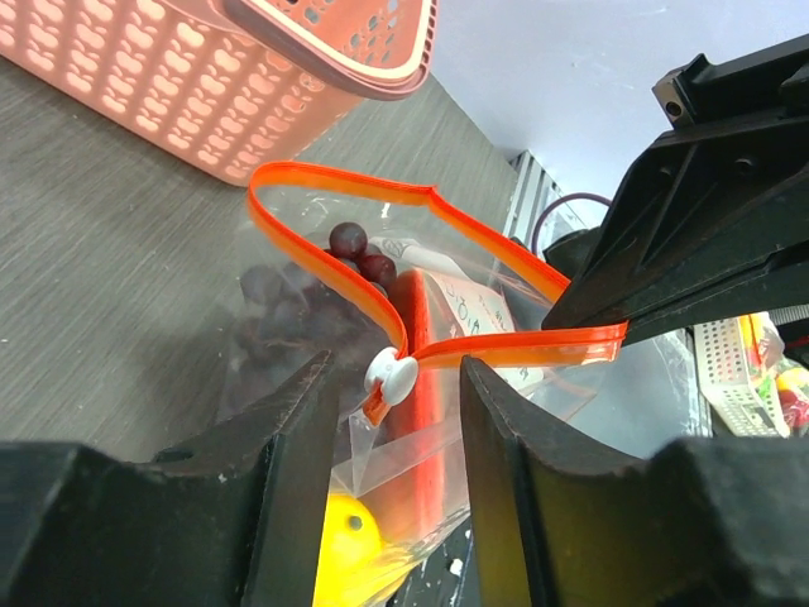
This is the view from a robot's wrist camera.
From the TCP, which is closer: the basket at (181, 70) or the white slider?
The white slider

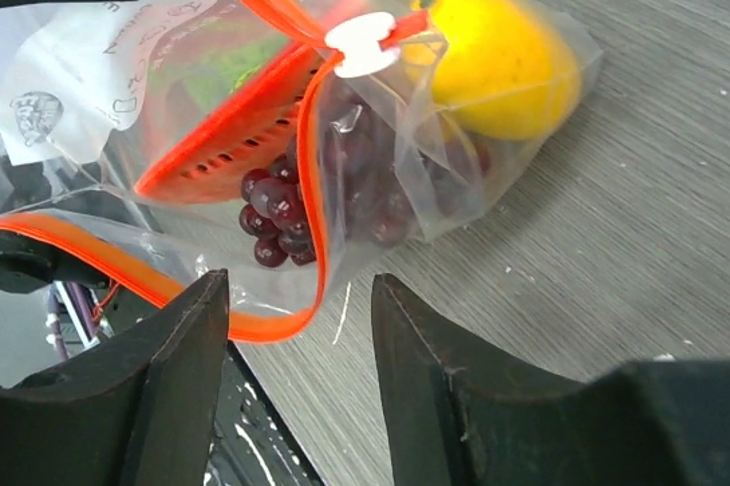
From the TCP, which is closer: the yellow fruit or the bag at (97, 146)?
The bag

